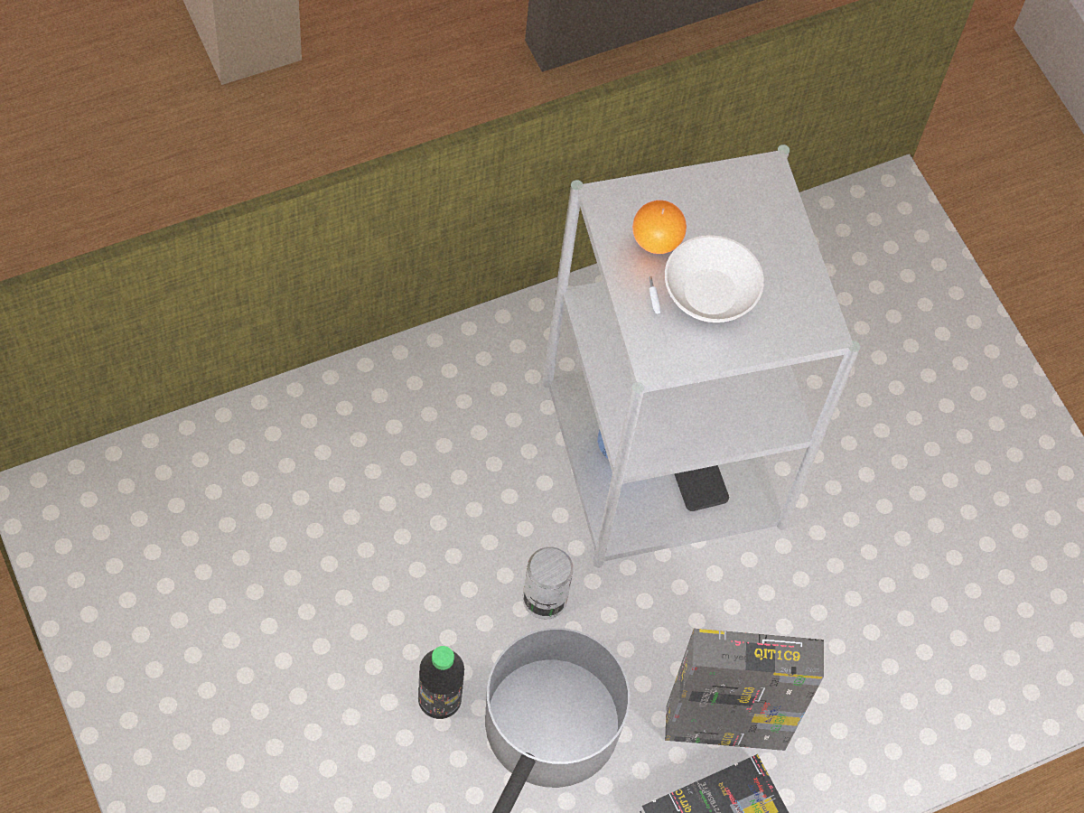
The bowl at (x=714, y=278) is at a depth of 2.78 m.
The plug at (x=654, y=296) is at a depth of 2.75 m.
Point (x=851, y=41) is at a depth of 3.17 m.
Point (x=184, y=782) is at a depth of 2.99 m.
